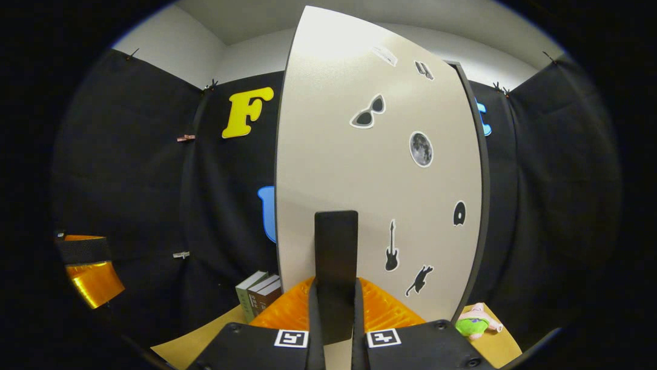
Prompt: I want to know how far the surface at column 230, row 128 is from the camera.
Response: I'd estimate 84.4cm.

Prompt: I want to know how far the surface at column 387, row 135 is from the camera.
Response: I'd estimate 17.6cm.

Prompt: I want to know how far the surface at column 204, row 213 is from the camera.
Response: I'd estimate 82.4cm.

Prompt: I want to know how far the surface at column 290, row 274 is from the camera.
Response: I'd estimate 13.5cm.

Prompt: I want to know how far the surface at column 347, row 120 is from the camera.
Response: I'd estimate 16.2cm.

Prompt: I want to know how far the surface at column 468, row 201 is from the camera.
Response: I'd estimate 22.4cm.

